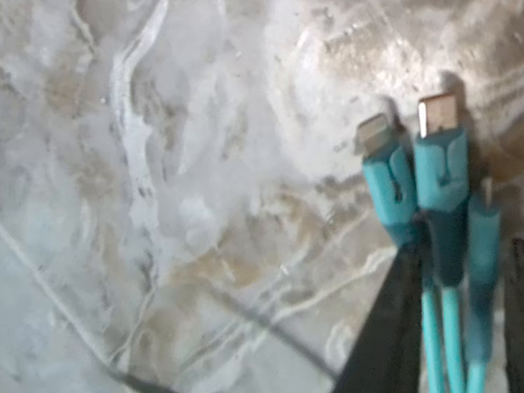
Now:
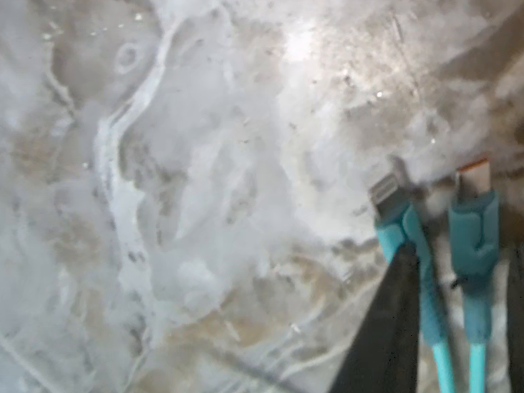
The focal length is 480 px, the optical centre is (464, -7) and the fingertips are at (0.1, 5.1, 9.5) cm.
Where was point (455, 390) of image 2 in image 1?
[437, 343]
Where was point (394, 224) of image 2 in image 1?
[381, 163]
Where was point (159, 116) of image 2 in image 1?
[163, 51]
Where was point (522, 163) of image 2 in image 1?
[492, 96]
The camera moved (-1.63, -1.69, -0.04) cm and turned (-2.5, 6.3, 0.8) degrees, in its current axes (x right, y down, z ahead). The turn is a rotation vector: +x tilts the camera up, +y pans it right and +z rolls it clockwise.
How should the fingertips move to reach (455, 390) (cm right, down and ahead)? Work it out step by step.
Same point in image 1: (437, 343)
Lens distortion: small
Corrected for the turn = (437, 343) rotated by (2.5, -6.3, -0.8) degrees = (390, 316)
Disparity in y = 316 - 390 = -74 px
Pixels from centre = 316 - (-7) = 323 px
Depth = (focal length * move down - pixels from centre * move ahead) / disparity = (480 * (-1.69) - 323 * (-0.04)) / (-74) = (-811.2 - (-12.92)) / (-74) = -798.28 / (-74) = 10.8 cm
Right of the camera ~ -0.2 cm
Down from the camera ~ 8.3 cm
From the fingertips = (right, down, depth) - fingertips = (-0.2, 8.3, 10.8) - (0.1, 5.1, 9.5) = (-0.3, 3.2, 1.3) cm
Is that point where the fingertips would close? no
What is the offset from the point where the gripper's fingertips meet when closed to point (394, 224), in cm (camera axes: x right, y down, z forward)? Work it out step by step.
Same point in image 1: (381, 163)
Lens distortion: small
Corrected for the turn = (381, 163) rotated by (2.5, -6.3, -0.8) degrees = (329, 145)
Disparity in y = 145 - 224 = -79 px
Pixels from centre = 145 - (-7) = 152 px
Depth = (focal length * move down - pixels from centre * move ahead) / disparity = (480 * (-1.69) - 152 * (-0.04)) / (-79) = (-811.2 - (-6.08)) / (-79) = -805.12 / (-79) = 10.2 cm
Right of the camera ~ -1.5 cm
Down from the camera ~ 4.6 cm
From the fingertips = (right, down, depth) - fingertips = (-1.5, 4.6, 10.2) - (0.1, 5.1, 9.5) = (-1.6, -0.5, 0.7) cm
Is that point where the fingertips would close? maybe
